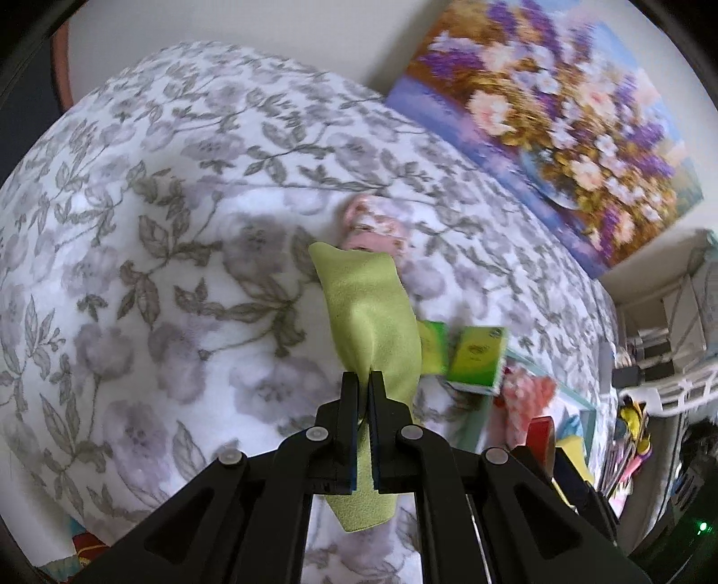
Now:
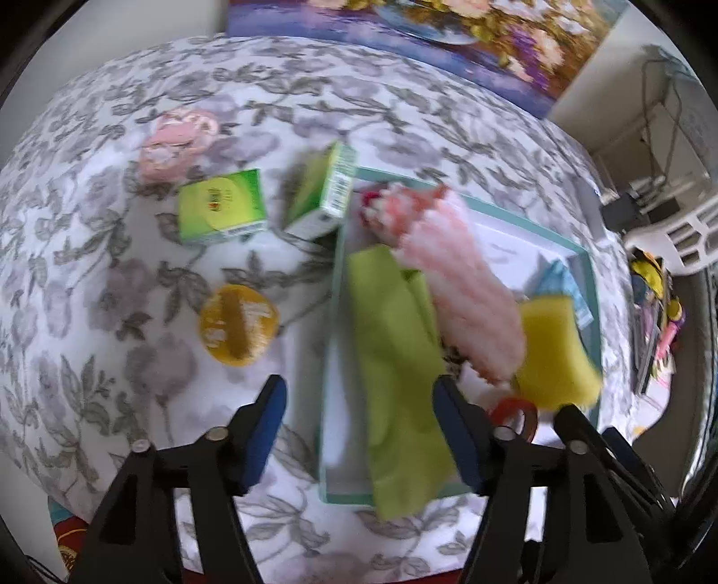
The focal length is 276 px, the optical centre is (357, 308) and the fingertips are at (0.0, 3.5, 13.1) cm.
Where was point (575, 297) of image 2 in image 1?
[580, 440]
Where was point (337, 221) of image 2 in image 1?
[492, 394]
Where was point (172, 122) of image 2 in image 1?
[371, 225]
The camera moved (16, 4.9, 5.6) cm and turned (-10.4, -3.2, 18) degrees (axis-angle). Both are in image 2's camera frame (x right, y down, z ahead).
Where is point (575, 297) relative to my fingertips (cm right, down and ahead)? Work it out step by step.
Match in image 1: (580, 440)
Lens distortion: too large to triangulate
Depth by eye ≈ 22.3 cm
Right of the camera ≈ 22.8 cm
Down from the camera ≈ -1.2 cm
Offset = (right, down, depth) - fingertips = (22.8, -1.2, 22.3) - (0.0, 3.5, 13.1) = (22.8, -4.7, 9.2) cm
Would the fingertips close on that exact spot? no
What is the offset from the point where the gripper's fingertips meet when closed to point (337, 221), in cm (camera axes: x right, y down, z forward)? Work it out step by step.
Match in image 1: (492, 394)
Lens distortion: too large to triangulate
Depth by eye ≈ 16.6 cm
Right of the camera ≈ -1.3 cm
Down from the camera ≈ -5.4 cm
Offset = (right, down, depth) - fingertips = (-1.3, -5.4, 16.6) - (0.0, 3.5, 13.1) = (-1.3, -8.9, 3.5) cm
Would the fingertips close on that exact spot? no
